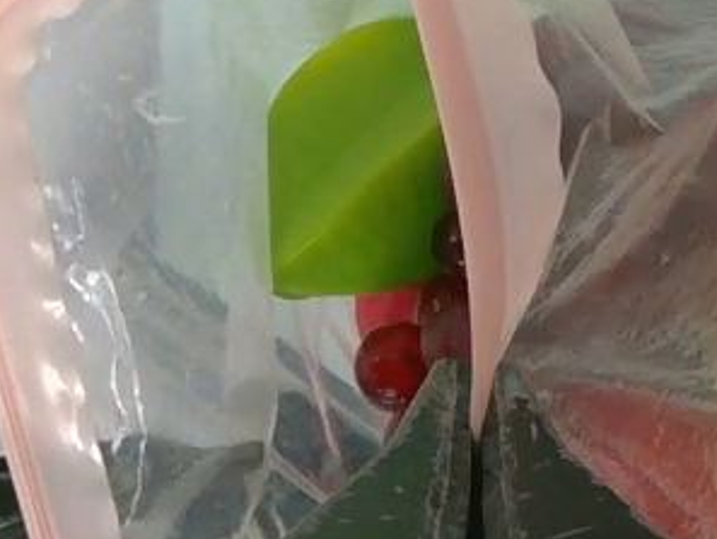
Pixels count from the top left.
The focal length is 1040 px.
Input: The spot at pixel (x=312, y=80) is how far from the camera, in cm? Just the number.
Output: 18.5
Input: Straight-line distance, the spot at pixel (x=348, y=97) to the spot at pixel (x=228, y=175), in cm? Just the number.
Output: 2.9
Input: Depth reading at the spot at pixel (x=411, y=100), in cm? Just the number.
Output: 17.8
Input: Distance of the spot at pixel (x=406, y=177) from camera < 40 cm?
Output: Yes.
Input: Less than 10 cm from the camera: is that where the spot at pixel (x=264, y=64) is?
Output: No.
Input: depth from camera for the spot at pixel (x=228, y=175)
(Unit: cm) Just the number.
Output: 19.6
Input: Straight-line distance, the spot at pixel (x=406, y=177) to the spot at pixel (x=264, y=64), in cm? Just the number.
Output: 3.8
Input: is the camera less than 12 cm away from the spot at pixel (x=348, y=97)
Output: No.
